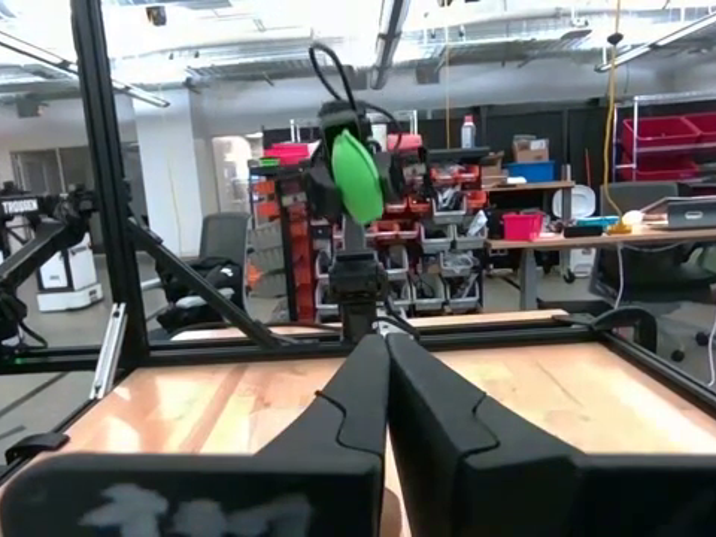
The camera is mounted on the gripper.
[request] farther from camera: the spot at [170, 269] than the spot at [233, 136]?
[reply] Nope
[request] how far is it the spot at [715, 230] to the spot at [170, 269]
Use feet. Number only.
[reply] 8.1
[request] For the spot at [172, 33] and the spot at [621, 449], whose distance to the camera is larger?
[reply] spot at [172, 33]
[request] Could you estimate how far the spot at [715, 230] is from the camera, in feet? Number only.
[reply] 7.5
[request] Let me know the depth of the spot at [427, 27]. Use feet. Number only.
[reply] 14.5
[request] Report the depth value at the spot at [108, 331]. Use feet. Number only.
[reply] 2.3
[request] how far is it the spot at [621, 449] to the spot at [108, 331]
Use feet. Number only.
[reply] 2.2
